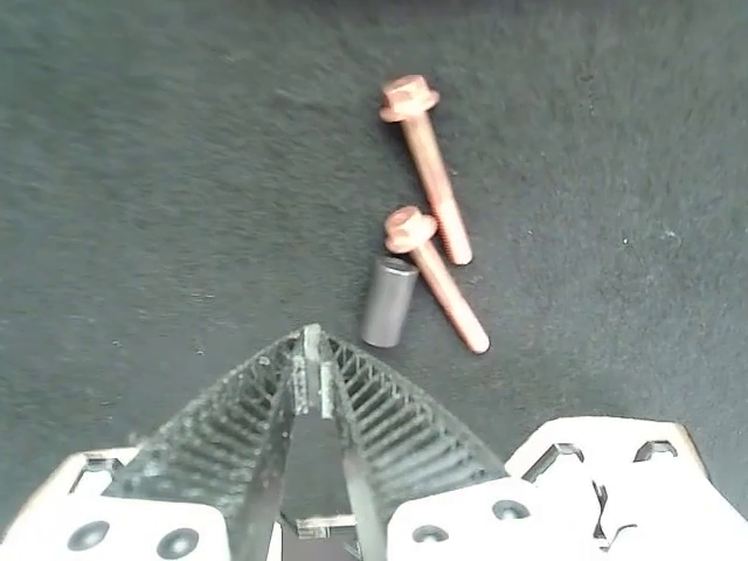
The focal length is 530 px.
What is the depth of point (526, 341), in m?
0.226
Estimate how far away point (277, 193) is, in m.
0.195
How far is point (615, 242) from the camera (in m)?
0.214
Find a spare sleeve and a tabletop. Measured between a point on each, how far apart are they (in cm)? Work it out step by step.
Spare sleeve: pixel (388, 302), depth ~ 21.1 cm
Tabletop: pixel (142, 175), depth ~ 19.0 cm
Offset in the image plane ~ 10.0 cm
Depth offset = 21.1 - 19.0 = 2.1 cm
Total distance = sqrt(offset in the image plane**2 + depth offset**2) = sqrt(10.0**2 + 2.1**2) = 10.2 cm
